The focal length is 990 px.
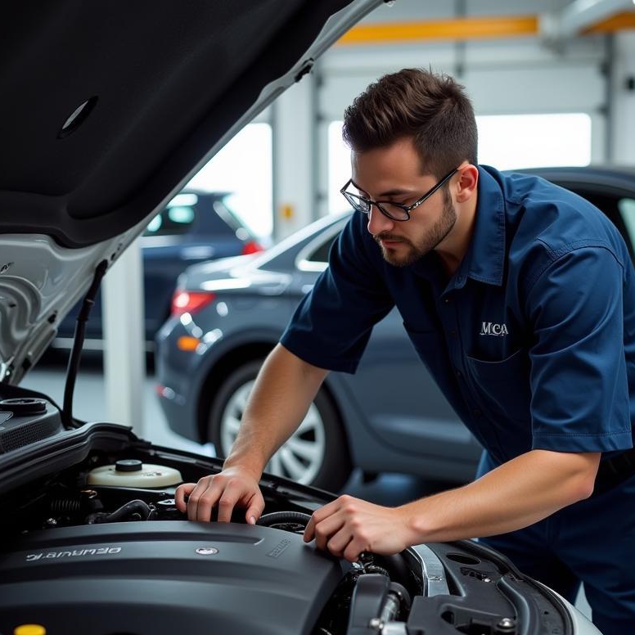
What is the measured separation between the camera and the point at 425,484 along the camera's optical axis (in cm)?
411

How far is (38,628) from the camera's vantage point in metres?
1.11

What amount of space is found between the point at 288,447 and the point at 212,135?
219 cm

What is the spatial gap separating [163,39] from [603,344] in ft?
2.62

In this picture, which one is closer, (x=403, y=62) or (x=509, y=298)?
(x=509, y=298)

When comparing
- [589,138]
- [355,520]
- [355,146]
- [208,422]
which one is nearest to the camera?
[355,520]

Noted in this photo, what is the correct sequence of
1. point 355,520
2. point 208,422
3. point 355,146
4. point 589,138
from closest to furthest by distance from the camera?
point 355,520 → point 355,146 → point 208,422 → point 589,138

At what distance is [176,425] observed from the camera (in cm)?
410

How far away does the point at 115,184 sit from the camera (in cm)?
179

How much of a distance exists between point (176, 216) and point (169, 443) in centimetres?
251

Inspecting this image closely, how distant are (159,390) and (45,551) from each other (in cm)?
284

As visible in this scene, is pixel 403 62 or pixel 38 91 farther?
pixel 403 62

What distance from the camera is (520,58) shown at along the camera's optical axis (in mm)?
10417

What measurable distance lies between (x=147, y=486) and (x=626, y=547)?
33.6 inches

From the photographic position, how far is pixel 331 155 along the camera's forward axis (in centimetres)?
1117

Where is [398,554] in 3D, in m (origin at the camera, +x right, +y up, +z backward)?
(0.13, -0.37, -1.53)

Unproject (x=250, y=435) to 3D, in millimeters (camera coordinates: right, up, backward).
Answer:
(-123, -218, -1816)

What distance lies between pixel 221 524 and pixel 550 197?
781 millimetres

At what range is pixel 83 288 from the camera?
6.65 ft

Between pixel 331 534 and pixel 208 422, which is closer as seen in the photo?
pixel 331 534

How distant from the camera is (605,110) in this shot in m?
10.1

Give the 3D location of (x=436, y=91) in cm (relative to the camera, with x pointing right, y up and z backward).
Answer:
(19, 37, -160)

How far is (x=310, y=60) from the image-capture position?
5.81 ft
